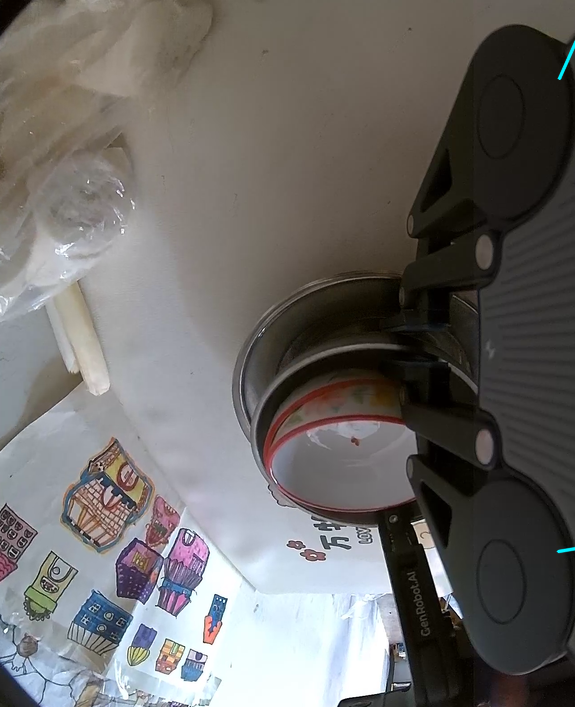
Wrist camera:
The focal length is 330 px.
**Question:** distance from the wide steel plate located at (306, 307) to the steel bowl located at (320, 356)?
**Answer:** 3.0 cm

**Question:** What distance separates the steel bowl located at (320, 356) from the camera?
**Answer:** 12.7 cm

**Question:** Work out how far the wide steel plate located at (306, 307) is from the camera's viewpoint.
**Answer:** 14.7 cm

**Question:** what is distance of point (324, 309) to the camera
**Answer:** 14.6 cm

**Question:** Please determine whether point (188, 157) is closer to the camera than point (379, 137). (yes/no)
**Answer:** no

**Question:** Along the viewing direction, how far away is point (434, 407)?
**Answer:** 7.6 cm

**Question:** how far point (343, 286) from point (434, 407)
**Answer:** 7.7 cm

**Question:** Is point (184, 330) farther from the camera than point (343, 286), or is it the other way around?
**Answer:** point (184, 330)

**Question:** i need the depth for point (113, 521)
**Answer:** 24.3 cm

